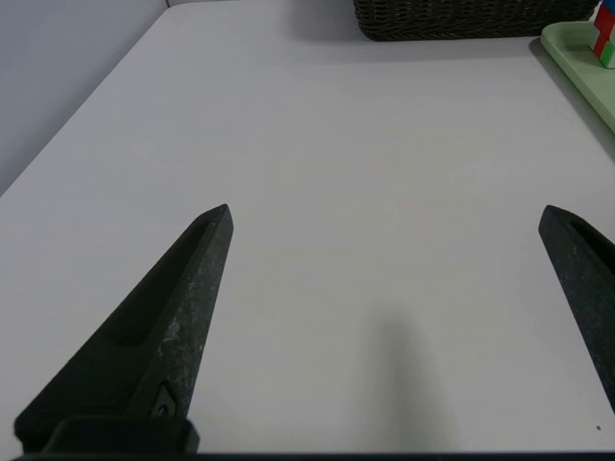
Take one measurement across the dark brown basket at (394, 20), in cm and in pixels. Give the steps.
Actual size ~ 21.1 cm
Edges: (358, 20), (569, 20)
Apparent size = 569 - 358 = 211 px
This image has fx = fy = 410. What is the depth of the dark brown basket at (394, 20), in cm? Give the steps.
Depth = focal length * actual size / apparent size = 410 * 21.1 / 211 = 41.0 cm
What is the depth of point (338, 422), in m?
0.17
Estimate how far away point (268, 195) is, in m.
0.27
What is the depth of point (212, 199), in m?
0.27
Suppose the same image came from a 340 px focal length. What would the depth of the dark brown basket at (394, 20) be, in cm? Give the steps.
Depth = focal length * actual size / apparent size = 340 * 21.1 / 211 = 34.0 cm
